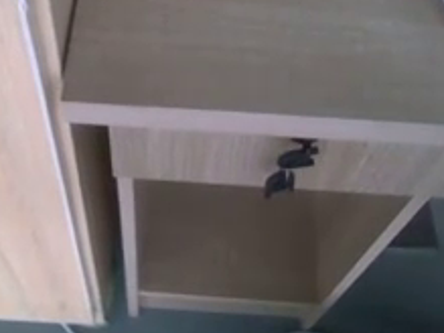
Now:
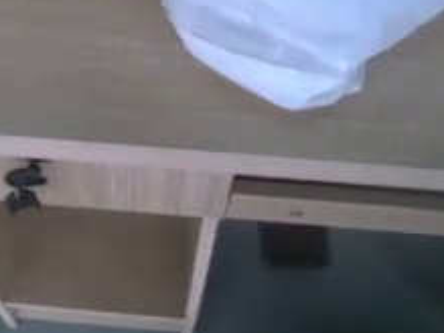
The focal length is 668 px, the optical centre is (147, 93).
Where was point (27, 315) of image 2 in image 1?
[152, 304]
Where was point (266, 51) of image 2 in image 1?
out of view
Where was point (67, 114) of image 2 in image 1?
[355, 95]
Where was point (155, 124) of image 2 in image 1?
[442, 103]
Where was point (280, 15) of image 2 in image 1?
out of view
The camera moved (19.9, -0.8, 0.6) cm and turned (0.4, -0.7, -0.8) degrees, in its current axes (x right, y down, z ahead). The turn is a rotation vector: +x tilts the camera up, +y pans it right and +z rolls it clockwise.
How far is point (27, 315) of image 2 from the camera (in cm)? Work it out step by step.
In image 1: (152, 304)
Lens distortion: small
Without the rotation = (152, 304) rotated by (-0.4, 0.7, 0.8) degrees = (157, 309)
Disparity in x = 157 - 27 = 130 px
Pixels from centre = 157 - 147 = 10 px
Depth = (focal length · move right - pixels from centre · move ahead) / disparity = (668 · 19.9 - 10 · 0.6) / 130 = (13293.2 - 6) / 130 = 13287.2 / 130 = 102.2 cm
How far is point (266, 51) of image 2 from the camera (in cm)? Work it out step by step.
In image 1: out of view, so can't triangulate
Depth ≈ 42.4 cm
